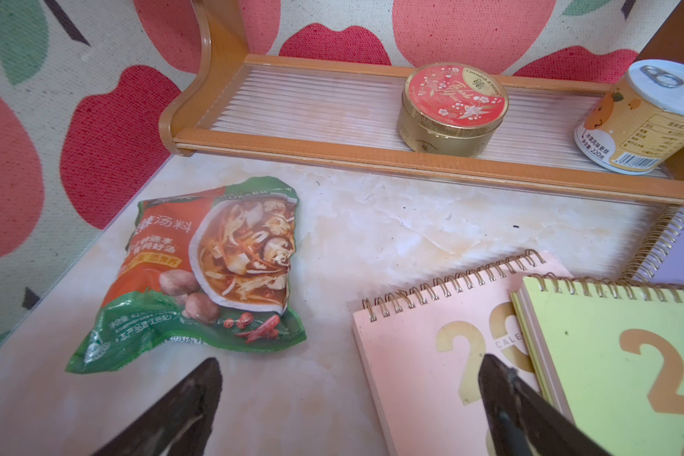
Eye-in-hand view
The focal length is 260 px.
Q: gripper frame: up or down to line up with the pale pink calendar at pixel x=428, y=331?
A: You'd move down.
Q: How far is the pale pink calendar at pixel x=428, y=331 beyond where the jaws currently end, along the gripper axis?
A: I'd say 5 cm.
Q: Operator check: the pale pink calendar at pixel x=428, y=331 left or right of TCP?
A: Looks like right.
